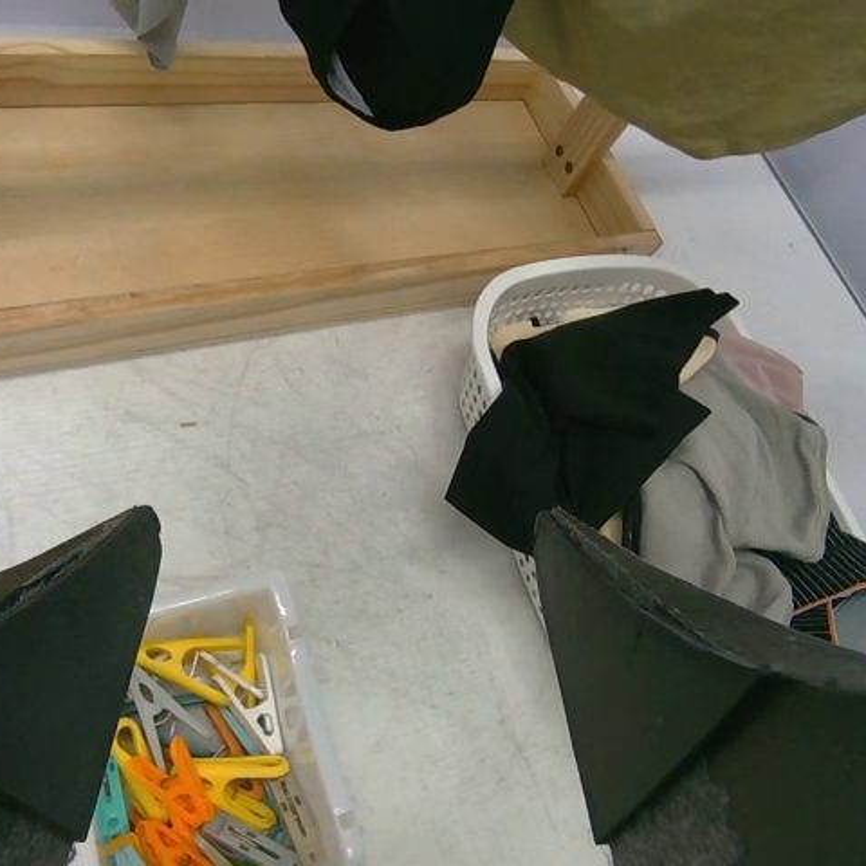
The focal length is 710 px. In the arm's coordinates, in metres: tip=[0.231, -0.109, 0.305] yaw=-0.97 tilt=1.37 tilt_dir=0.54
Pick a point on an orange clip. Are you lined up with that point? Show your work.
Orange clip: pixel (154, 834)
Where the gripper would land if lowered vertically: (216, 687)
Error right in the image ≈ -0.022 m
Error up in the image ≈ -0.069 m
Image right, in the arm's axes = (cos(yaw), sin(yaw)) = (cos(-0.97), sin(-0.97)) = (0.565, -0.825)
Image up, in the arm's axes = (-sin(yaw), cos(yaw)) = (0.825, 0.565)
Move = error right * image right + error up * image up = -0.022 * (0.565, -0.825) + (-0.069) * (0.825, 0.565) = (-0.069, -0.021) m
Target = tip + move = (0.231, -0.109) + (-0.069, -0.021) = (0.162, -0.130) m
Distance to move = sqrt((-0.069)^2 + (-0.021)^2) = 0.072 m
Lined up (within 0.02 m)? 0.072 >= 0.02, so no
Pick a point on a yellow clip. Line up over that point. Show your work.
Yellow clip: pixel (219, 771)
Where the gripper would land if lowered vertically: (216, 687)
Error right in the image ≈ 0.005 m
Error up in the image ≈ -0.041 m
Image right, in the arm's axes = (cos(yaw), sin(yaw)) = (cos(-0.97), sin(-0.97)) = (0.565, -0.825)
Image up, in the arm's axes = (-sin(yaw), cos(yaw)) = (0.825, 0.565)
Move = error right * image right + error up * image up = 0.005 * (0.565, -0.825) + (-0.041) * (0.825, 0.565) = (-0.031, -0.027) m
Target = tip + move = (0.231, -0.109) + (-0.031, -0.027) = (0.200, -0.136) m
Distance to move = sqrt((-0.031)^2 + (-0.027)^2) = 0.041 m
Already lined up (within 0.02 m)? 0.041 >= 0.02, so no
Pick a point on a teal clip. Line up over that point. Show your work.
Teal clip: pixel (110, 829)
Where the gripper would land if lowered vertically: (216, 687)
Error right in the image ≈ -0.042 m
Error up in the image ≈ -0.067 m
Image right, in the arm's axes = (cos(yaw), sin(yaw)) = (cos(-0.97), sin(-0.97)) = (0.565, -0.825)
Image up, in the arm's axes = (-sin(yaw), cos(yaw)) = (0.825, 0.565)
Move = error right * image right + error up * image up = -0.042 * (0.565, -0.825) + (-0.067) * (0.825, 0.565) = (-0.079, -0.003) m
Target = tip + move = (0.231, -0.109) + (-0.079, -0.003) = (0.152, -0.112) m
Distance to move = sqrt((-0.079)^2 + (-0.003)^2) = 0.079 m
Already lined up (within 0.02 m)? 0.079 >= 0.02, so no
